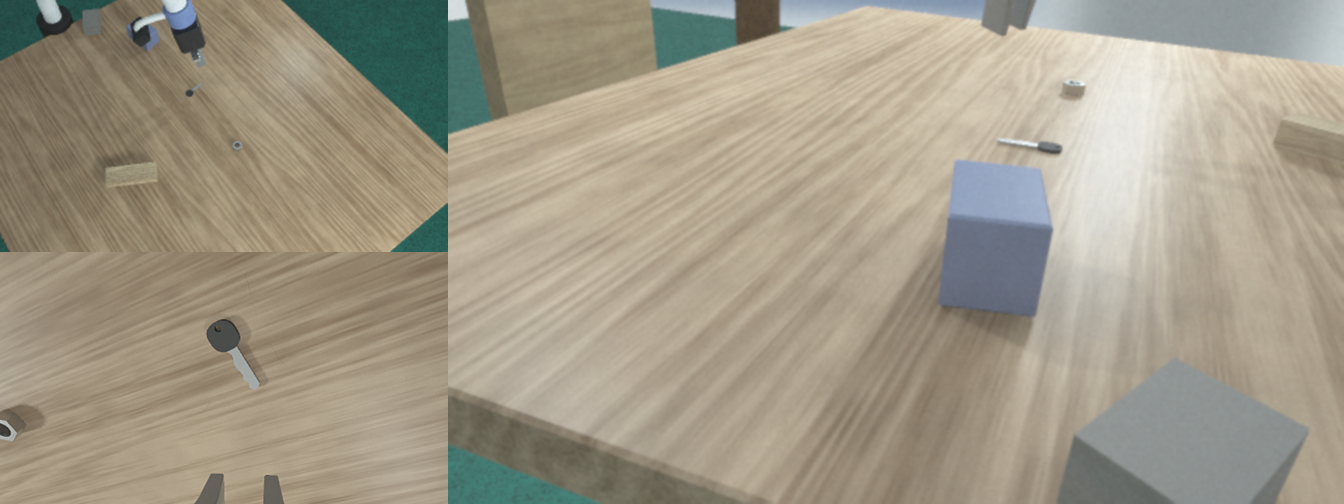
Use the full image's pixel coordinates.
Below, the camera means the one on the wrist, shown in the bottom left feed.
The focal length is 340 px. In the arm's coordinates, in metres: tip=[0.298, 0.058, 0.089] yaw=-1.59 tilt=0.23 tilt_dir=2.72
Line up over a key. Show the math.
Key: pixel (230, 345)
Where the gripper would land: (266, 394)
Gap right in the image ≈ -0.021 m
Gap up in the image ≈ 0.034 m
Image right, in the arm's axes = (cos(yaw), sin(yaw)) = (cos(-1.59), sin(-1.59)) = (-0.019, -1.000)
Image up, in the arm's axes = (-sin(yaw), cos(yaw)) = (1.000, -0.019)
Move = gap right * image right + gap up * image up = -0.021 * (-0.019, -1.000) + 0.034 * (1.000, -0.019) = (0.034, 0.020) m
New position = tip + move = (0.298, 0.058) + (0.034, 0.020) = (0.332, 0.078) m
Distance to move = sqrt(0.034^2 + 0.020^2) = 0.039 m
Lined up before moving (within 0.02 m)? 0.039 >= 0.02, so no
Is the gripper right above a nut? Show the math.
Nut: pixel (10, 422)
Where the gripper would land: (266, 394)
Gap right in the image ≈ -0.185 m
Gap up in the image ≈ -0.035 m
Image right, in the arm's axes = (cos(yaw), sin(yaw)) = (cos(-1.59), sin(-1.59)) = (-0.019, -1.000)
Image up, in the arm's axes = (-sin(yaw), cos(yaw)) = (1.000, -0.019)
Move = gap right * image right + gap up * image up = -0.185 * (-0.019, -1.000) + (-0.035) * (1.000, -0.019) = (-0.031, 0.186) m
New position = tip + move = (0.298, 0.058) + (-0.031, 0.186) = (0.267, 0.244) m
Distance to move = sqrt((-0.031)^2 + 0.186^2) = 0.189 m
Lined up (within 0.02 m)? 0.189 >= 0.02, so no
